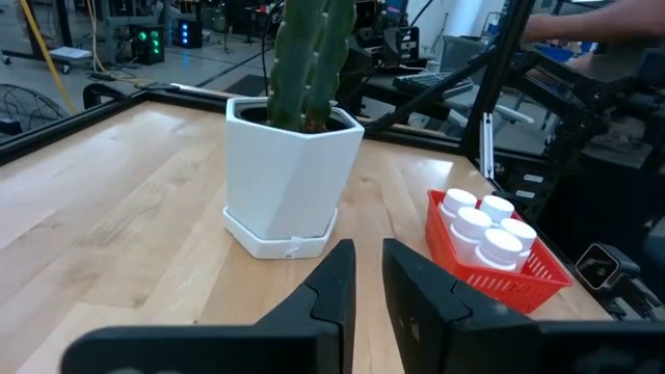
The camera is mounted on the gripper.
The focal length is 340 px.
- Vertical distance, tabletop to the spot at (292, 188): 89 millimeters
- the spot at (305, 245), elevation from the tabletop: 18 millimeters
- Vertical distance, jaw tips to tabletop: 170 millimeters
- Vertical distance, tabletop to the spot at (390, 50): 200 millimeters
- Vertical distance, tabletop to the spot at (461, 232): 56 millimeters
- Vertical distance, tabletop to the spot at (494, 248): 64 millimeters
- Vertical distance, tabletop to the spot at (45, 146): 0 millimeters
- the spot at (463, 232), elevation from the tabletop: 58 millimeters
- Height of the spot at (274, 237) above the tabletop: 27 millimeters
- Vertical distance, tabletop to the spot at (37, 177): 0 millimeters
